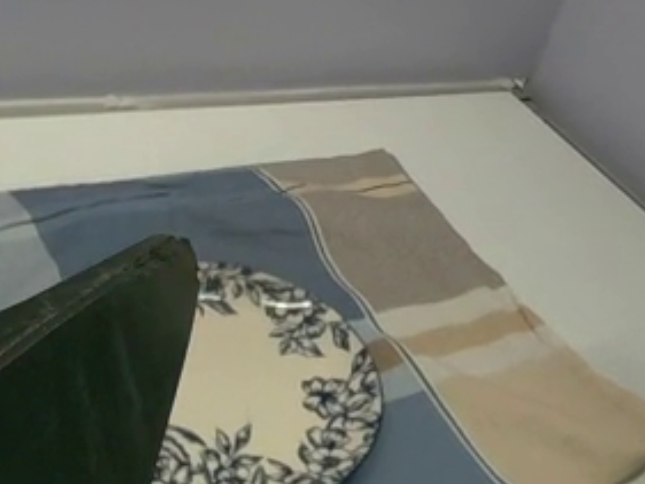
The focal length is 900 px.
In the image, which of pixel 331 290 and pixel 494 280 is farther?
pixel 494 280

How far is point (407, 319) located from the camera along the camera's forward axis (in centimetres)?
71.6

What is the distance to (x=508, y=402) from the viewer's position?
2.204 feet

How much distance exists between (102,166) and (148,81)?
0.457 ft

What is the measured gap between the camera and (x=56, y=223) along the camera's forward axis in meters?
0.697

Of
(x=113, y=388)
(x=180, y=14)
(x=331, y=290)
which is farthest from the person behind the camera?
(x=180, y=14)

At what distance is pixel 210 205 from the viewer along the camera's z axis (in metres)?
0.760

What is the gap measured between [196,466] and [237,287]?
15.5cm

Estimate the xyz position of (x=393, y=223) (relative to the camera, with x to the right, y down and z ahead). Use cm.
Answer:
(6.5, -1.7, 81.3)

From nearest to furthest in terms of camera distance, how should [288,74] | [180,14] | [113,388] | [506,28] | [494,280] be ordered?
[113,388]
[494,280]
[180,14]
[288,74]
[506,28]

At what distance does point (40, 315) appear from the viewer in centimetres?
11.4

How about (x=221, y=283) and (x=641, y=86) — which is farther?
(x=641, y=86)

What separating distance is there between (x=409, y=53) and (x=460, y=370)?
0.463m

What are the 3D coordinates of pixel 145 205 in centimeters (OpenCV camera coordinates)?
(-13.5, -3.1, 73.7)

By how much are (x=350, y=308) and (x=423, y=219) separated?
157 mm

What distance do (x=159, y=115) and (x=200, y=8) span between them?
108mm

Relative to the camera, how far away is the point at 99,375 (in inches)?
4.81

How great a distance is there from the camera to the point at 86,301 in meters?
0.118

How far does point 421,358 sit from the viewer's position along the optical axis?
0.688 m

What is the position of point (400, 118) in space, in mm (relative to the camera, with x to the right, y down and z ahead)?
(86, -136, 982)

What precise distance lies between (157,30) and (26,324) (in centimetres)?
77.6

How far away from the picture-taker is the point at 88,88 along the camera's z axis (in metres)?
0.859

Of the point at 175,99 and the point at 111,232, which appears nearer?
the point at 111,232
